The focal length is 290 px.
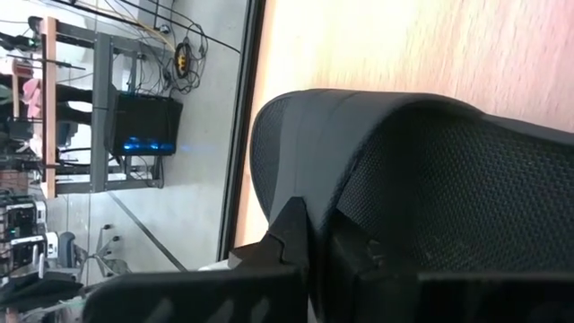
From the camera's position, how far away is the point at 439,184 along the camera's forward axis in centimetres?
16.7

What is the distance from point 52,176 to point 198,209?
108.2cm

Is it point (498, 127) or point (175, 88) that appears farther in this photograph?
point (175, 88)

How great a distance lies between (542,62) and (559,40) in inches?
0.62

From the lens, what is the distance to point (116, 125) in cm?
210.9

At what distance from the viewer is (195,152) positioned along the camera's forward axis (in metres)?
2.23

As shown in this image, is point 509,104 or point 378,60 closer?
point 509,104

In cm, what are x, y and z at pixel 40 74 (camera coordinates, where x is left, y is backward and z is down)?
(180.3, -208.0, -65.6)

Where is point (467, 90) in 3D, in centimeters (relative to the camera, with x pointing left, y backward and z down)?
(-15.3, -24.6, -6.4)

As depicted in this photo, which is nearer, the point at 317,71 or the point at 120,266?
the point at 317,71

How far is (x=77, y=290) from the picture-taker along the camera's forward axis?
10.302 feet

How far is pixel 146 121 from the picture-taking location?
2254 millimetres

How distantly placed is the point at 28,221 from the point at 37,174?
271.6cm

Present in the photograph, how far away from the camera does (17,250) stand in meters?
4.05

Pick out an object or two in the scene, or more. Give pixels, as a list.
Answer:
- smooth side wall [296,152]

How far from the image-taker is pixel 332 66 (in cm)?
34.0

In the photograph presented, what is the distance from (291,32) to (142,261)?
10.458 feet

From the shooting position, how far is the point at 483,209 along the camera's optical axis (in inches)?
6.13
